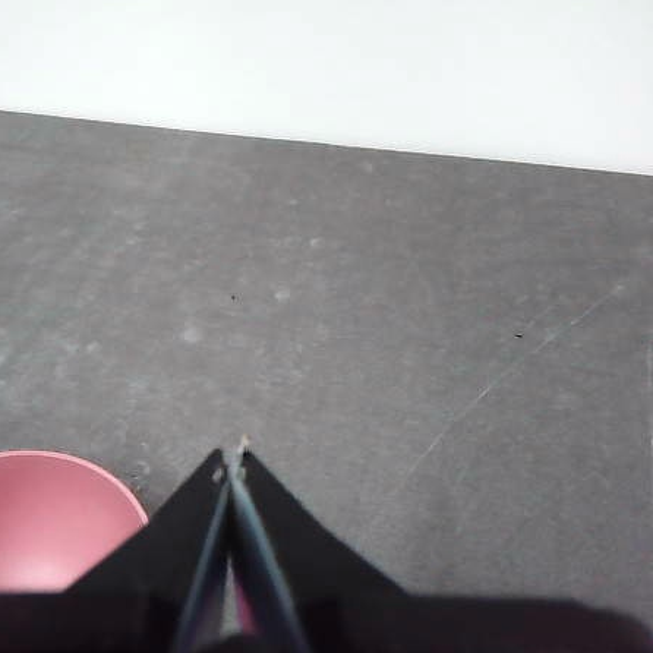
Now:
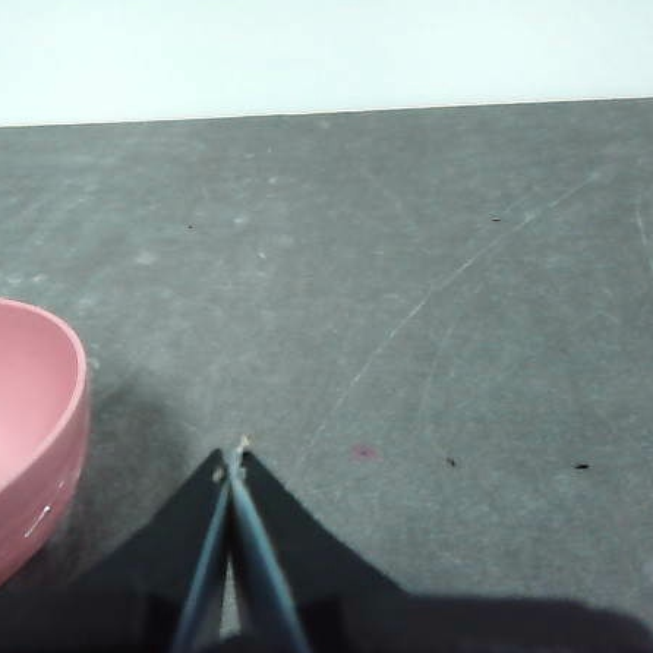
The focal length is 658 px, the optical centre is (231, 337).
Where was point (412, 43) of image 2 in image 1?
[467, 94]
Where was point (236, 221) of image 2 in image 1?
[277, 297]
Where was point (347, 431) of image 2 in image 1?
hidden
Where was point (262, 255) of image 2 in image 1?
[299, 348]
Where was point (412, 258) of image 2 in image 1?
[436, 375]
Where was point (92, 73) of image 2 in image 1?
[144, 78]
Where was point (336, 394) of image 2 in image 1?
[356, 538]
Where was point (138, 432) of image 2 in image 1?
hidden
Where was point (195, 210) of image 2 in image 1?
[239, 274]
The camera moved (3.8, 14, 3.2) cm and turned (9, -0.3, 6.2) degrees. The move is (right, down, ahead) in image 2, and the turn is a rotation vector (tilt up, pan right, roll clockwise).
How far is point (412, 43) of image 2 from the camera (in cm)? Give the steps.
In image 1: (467, 94)
Lens distortion: small
Without the rotation = (467, 94) rotated by (-9, 0.3, -6.2) degrees = (439, 183)
Parallax in y = 183 - 43 = 140 px
Pixels from centre = 183 - 337 = -154 px
Depth = (focal length * move down - pixels from centre * move ahead) / parallax = (658 * 14 - (-154) * 3.2) / 140 = (9212 - (-492.8)) / 140 = 9704.8 / 140 = 69.3 cm
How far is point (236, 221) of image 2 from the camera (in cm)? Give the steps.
In image 1: (277, 297)
Lens distortion: small
Without the rotation = (277, 297) rotated by (-9, 0.3, -6.2) degrees = (282, 395)
Parallax in y = 395 - 221 = 174 px
Pixels from centre = 395 - 337 = 58 px
Depth = (focal length * move down - pixels from centre * move ahead) / parallax = (658 * 14 - 58 * 3.2) / 174 = (9212 - 185.6) / 174 = 9026.4 / 174 = 51.9 cm
